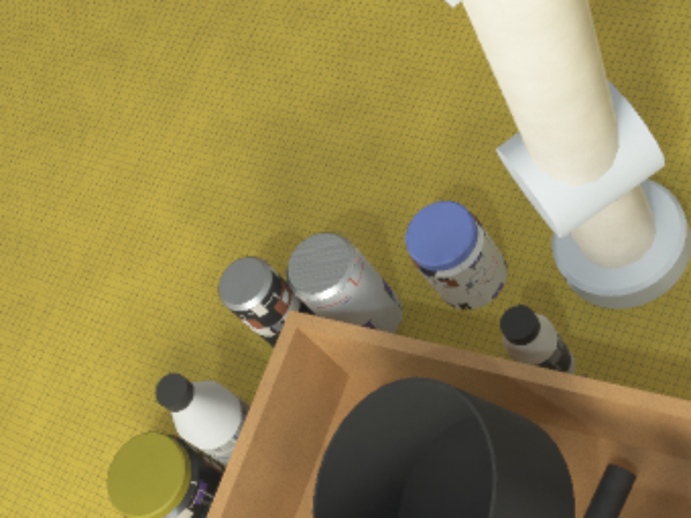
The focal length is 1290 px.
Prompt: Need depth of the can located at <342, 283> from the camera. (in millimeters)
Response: 1100

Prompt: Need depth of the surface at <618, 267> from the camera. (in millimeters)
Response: 1100

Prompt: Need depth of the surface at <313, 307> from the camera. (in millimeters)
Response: 1126

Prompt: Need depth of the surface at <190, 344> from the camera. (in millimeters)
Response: 1286

